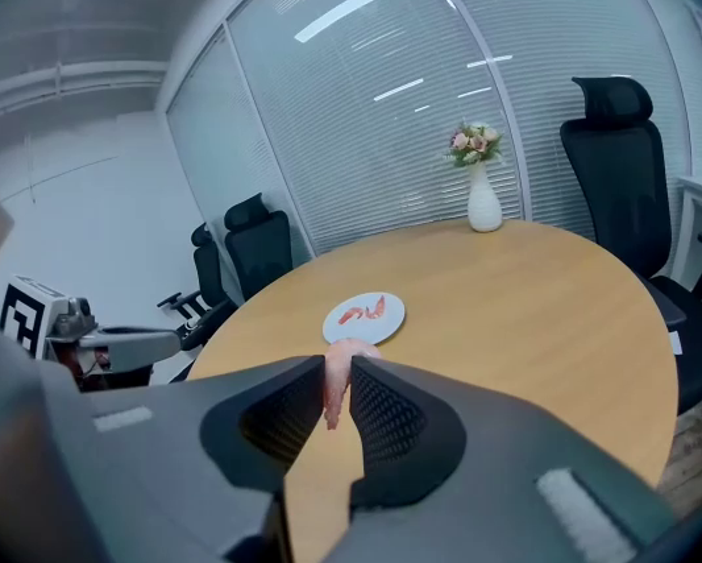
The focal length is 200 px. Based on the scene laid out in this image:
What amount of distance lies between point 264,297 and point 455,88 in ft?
3.354

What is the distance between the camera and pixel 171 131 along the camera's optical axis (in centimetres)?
111.3

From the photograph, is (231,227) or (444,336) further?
(231,227)

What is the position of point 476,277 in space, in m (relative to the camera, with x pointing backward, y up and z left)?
(-0.361, 0.004, -0.247)

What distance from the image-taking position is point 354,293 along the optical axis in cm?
47.0

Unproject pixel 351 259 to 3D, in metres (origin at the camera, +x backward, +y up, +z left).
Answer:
(-0.700, 0.079, 0.000)

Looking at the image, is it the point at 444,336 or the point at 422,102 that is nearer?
the point at 444,336

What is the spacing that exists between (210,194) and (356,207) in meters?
1.269

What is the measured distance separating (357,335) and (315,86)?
1038mm

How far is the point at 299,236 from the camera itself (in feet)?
3.729

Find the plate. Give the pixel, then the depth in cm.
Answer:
(364, 317), 37.2 cm

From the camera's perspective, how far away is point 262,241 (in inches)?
43.87

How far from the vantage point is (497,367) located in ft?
0.660

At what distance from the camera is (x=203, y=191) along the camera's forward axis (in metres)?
1.310

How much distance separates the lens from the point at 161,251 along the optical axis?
1305mm

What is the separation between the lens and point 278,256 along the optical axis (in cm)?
110.3

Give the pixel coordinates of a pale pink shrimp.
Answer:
[336, 376]

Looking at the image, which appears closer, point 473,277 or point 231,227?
point 473,277

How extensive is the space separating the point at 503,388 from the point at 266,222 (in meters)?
1.219
